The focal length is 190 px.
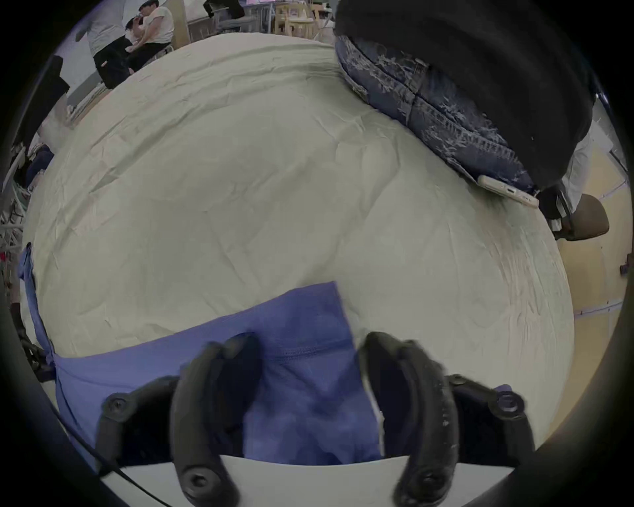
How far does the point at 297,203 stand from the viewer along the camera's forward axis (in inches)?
4.71

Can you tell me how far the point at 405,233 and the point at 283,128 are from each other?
0.14m

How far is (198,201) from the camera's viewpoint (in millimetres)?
112

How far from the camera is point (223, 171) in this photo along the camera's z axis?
121mm

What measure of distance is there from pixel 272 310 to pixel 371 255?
2.71 inches

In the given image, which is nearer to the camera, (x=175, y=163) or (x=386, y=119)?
(x=175, y=163)

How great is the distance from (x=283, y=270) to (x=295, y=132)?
0.12 metres

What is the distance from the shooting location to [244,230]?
11.0 centimetres

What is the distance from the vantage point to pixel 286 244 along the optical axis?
0.11 metres

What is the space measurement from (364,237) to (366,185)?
4.4cm

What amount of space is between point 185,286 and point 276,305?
2.33 inches

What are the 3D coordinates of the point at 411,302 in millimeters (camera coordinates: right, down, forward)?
(62, 32, 110)

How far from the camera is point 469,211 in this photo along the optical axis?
0.14 metres

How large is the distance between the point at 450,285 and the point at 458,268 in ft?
0.06

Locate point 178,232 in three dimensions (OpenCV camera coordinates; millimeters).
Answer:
(-94, -15, 104)

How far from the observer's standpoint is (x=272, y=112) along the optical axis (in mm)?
147

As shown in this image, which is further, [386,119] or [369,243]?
[386,119]

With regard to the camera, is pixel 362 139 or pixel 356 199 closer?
pixel 356 199

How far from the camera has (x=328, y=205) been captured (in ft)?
0.40

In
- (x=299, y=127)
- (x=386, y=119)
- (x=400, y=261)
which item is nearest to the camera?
(x=400, y=261)

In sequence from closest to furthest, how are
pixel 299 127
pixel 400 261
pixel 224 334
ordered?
1. pixel 224 334
2. pixel 400 261
3. pixel 299 127

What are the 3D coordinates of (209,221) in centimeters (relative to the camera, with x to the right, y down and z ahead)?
(-7.1, -2.1, 10.9)

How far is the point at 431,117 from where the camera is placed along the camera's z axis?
14.5cm
